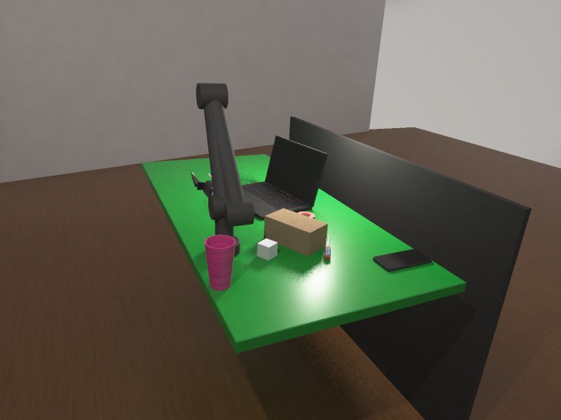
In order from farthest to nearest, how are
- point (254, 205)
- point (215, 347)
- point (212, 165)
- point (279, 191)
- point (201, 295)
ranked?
point (201, 295)
point (215, 347)
point (279, 191)
point (254, 205)
point (212, 165)

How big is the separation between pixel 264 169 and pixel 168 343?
857 millimetres

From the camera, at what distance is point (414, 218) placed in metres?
1.388

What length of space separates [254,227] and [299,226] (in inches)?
7.96

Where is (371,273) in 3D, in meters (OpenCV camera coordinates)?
(0.233, 0.163, 1.066)

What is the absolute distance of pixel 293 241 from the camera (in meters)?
1.153

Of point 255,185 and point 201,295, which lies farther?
point 201,295

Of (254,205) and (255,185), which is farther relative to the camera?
(255,185)

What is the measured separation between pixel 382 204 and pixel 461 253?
37.5 cm

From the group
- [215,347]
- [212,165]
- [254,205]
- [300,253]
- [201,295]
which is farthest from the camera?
[201,295]

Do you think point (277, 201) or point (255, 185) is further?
point (255, 185)

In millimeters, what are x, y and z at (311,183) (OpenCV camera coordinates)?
(109, -95, 1455)

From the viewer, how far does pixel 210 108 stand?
1064 millimetres

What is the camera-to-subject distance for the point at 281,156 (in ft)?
5.260

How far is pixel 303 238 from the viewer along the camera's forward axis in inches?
44.29

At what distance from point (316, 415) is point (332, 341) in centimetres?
40.3

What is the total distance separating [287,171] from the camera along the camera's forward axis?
1.567 metres

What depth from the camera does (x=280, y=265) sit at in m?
1.081

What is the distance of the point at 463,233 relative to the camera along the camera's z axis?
3.967ft

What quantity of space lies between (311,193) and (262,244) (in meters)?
0.414

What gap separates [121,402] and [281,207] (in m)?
0.894

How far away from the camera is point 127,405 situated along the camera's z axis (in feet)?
4.785

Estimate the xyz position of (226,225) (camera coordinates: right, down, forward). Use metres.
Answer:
(-0.139, 0.040, 1.063)
